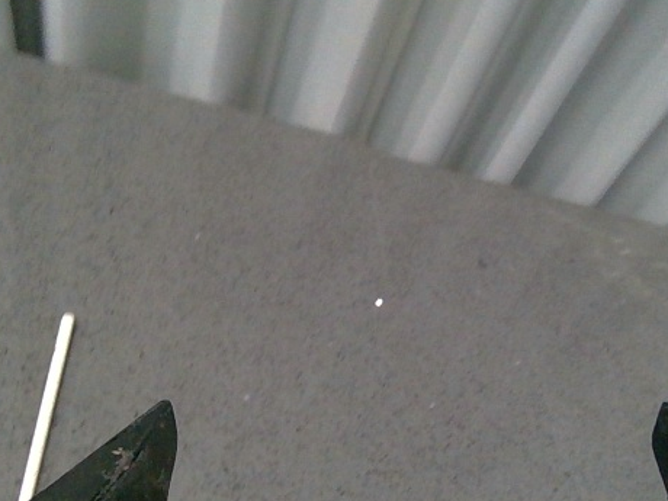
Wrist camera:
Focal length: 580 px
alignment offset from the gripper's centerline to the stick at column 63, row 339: left 18.6 centimeters; down 13.2 centimeters
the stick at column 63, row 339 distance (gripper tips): 30.9 centimeters
